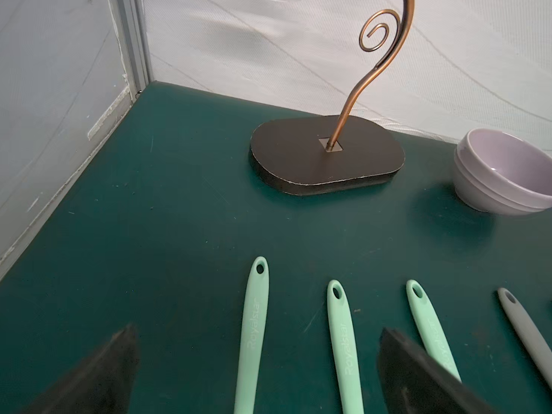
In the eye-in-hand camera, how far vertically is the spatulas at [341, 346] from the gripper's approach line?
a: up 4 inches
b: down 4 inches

b: down 4 inches

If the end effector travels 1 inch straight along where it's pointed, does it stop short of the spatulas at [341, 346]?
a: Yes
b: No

a: Yes

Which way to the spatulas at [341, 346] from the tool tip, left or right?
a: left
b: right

b: right

